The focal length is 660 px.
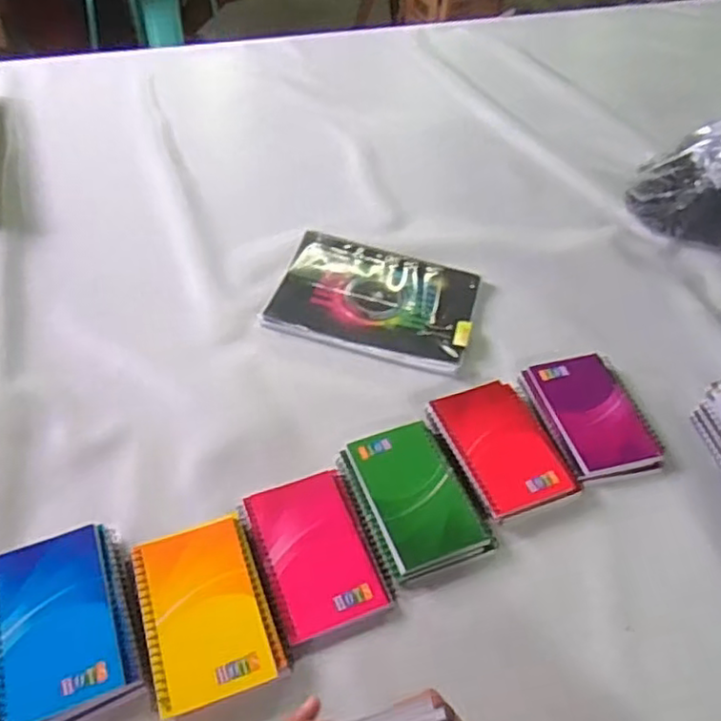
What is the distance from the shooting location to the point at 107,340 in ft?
2.233

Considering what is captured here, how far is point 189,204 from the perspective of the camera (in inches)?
32.38

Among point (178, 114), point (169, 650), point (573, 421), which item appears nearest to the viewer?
point (169, 650)

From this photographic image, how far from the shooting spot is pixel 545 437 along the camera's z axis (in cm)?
61.5

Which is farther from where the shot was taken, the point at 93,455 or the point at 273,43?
the point at 273,43

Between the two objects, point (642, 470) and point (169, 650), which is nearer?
point (169, 650)

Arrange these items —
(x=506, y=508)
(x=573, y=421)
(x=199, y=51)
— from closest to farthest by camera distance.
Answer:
1. (x=506, y=508)
2. (x=573, y=421)
3. (x=199, y=51)

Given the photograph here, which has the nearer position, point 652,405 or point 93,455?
point 93,455

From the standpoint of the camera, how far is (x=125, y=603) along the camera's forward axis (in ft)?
1.630

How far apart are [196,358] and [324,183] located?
32.5 centimetres

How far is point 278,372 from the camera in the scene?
66.7 centimetres

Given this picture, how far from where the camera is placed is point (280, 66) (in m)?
1.034

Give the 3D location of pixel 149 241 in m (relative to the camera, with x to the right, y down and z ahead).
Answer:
(-0.250, -0.141, 0.781)

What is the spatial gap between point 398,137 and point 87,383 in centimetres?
56.2

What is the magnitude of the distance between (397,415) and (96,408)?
0.288 metres

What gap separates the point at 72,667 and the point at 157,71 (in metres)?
0.862

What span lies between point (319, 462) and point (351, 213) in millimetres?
361

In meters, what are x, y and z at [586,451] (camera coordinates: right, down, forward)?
(0.208, 0.084, 0.608)

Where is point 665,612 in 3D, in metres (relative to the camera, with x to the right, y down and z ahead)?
(0.246, 0.204, 0.533)

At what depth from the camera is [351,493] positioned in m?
0.578

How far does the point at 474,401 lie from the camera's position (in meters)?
0.626

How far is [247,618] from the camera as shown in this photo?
1.606ft

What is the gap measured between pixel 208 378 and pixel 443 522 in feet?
0.894
